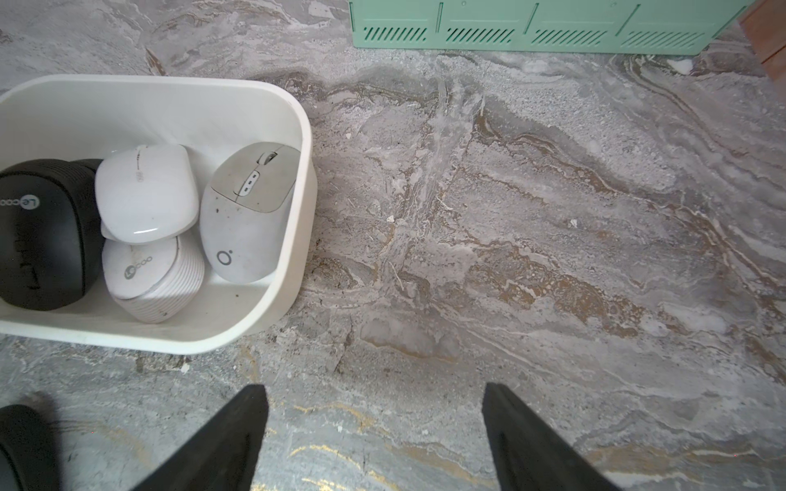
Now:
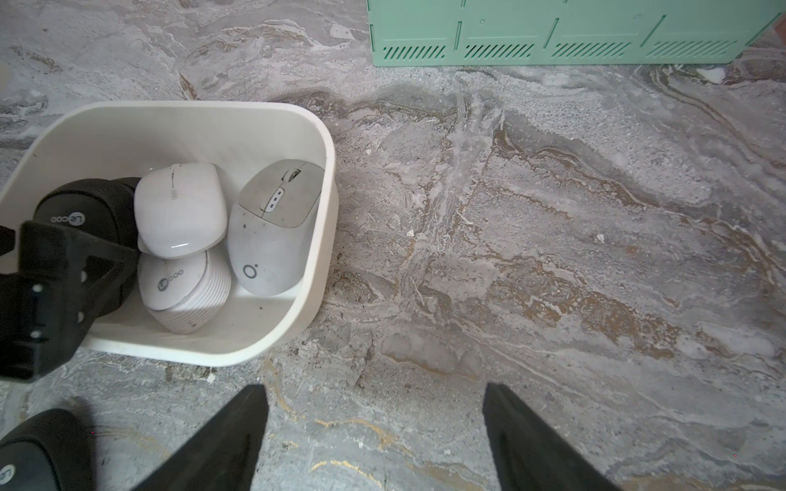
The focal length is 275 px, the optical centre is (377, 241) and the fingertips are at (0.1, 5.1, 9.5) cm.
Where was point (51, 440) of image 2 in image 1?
[11, 437]
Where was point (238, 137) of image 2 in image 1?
[209, 117]
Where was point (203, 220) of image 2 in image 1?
[172, 204]
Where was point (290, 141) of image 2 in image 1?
[266, 123]
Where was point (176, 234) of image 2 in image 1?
[143, 219]
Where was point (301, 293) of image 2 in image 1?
[276, 278]
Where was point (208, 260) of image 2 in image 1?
[179, 246]
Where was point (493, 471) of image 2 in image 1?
[476, 456]
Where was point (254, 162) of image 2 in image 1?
[227, 144]
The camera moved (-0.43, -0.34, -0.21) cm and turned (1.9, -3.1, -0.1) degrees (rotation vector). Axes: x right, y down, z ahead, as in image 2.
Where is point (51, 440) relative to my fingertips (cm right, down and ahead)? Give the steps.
Match in image 1: (11, 437)
Lens distortion: small
Without the rotation = (11, 437) rotated by (-1.9, 3.1, 0.1) degrees = (41, 437)
Parallax in x = 41 - 51 = -10 px
Pixels from centre = 41 - 377 = -336 px
Depth = (focal length · move right - pixels from centre · move ahead) / parallax = (275 · (-0.43) - (-336) · (-0.21)) / (-10) = (-118.25 - 70.56) / (-10) = -188.81 / (-10) = 18.9 cm
Right of the camera ≈ -22.4 cm
Down from the camera ≈ 12.8 cm
Offset = (right, down, depth) - fingertips = (-22.4, 12.8, 18.9) - (0.1, 5.1, 9.5) = (-22.5, 7.7, 9.4) cm
Is that point where the fingertips would close? no
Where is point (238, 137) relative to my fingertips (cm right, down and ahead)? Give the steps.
Match in image 1: (209, 117)
Lens distortion: small
Without the rotation = (209, 117) rotated by (-1.9, 3.1, 0.1) degrees = (231, 131)
Parallax in x = 231 - 238 = -7 px, too small to triangulate
Depth by eye ≈ 23.3 cm
Right of the camera ≈ -11.8 cm
Down from the camera ≈ -8.2 cm
Offset = (right, down, depth) - fingertips = (-11.8, -8.2, 23.3) - (0.1, 5.1, 9.5) = (-11.9, -13.3, 13.8) cm
Is that point where the fingertips would close? no
